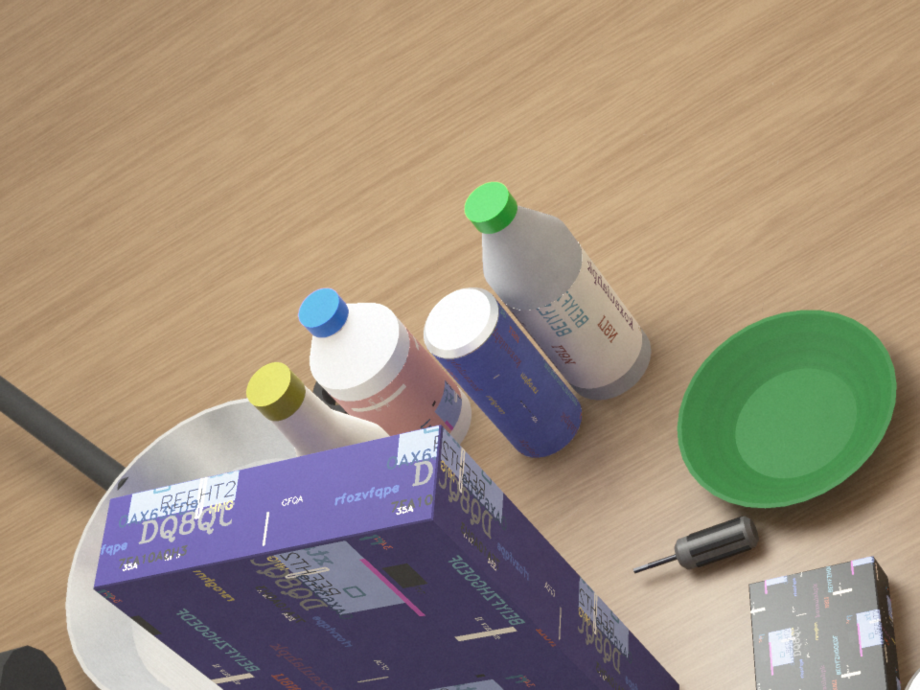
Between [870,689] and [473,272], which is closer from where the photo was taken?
[870,689]

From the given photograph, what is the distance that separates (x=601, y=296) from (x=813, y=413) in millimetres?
153

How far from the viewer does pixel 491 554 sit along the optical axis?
1.050m

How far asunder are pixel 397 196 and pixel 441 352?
0.323m

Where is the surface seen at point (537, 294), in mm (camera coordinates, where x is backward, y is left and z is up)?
(-1306, -48, 31)

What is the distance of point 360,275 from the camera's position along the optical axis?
61.96 inches

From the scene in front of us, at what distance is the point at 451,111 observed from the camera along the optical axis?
1627 millimetres

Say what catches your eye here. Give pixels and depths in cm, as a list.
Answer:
- screwdriver (711, 544): 126.9 cm
- can (502, 372): 131.8 cm

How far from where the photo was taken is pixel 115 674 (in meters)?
1.428

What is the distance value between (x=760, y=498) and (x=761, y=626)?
0.092 meters

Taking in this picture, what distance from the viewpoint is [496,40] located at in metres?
1.647

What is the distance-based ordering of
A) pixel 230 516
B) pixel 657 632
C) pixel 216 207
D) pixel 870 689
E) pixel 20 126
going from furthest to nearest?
pixel 20 126 → pixel 216 207 → pixel 657 632 → pixel 870 689 → pixel 230 516

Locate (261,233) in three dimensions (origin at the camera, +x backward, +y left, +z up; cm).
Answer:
(-165.4, 15.7, 8.8)

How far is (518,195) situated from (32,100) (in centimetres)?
57.7

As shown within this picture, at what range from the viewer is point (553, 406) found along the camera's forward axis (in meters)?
1.361

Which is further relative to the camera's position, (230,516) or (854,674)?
(854,674)

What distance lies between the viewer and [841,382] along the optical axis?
1.309 m

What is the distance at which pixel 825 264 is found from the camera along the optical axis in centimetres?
137.2
